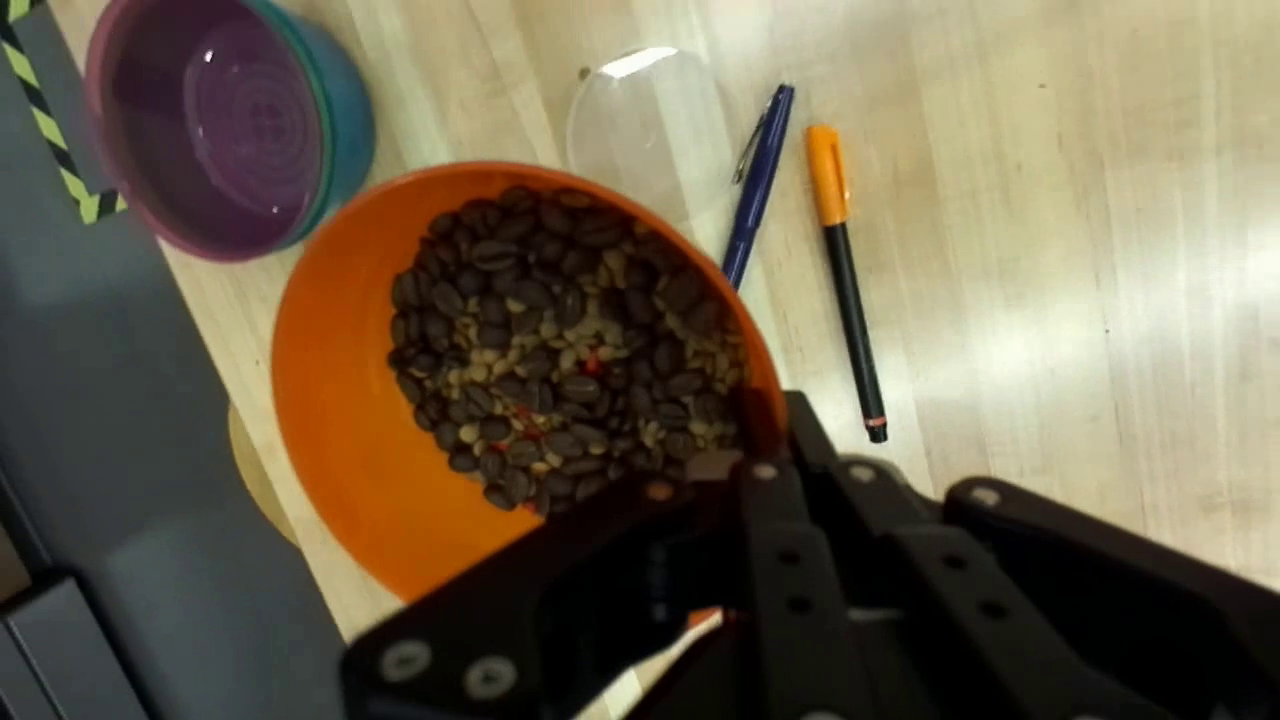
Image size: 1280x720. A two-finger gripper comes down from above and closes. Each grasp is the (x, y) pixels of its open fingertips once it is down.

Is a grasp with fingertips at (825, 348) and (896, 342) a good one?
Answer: Yes

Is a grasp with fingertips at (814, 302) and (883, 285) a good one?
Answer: Yes

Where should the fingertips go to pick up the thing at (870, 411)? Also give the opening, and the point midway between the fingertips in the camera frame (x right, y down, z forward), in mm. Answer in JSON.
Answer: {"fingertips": [[812, 298], [885, 286]], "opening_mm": 32, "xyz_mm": [92, -31, 327]}

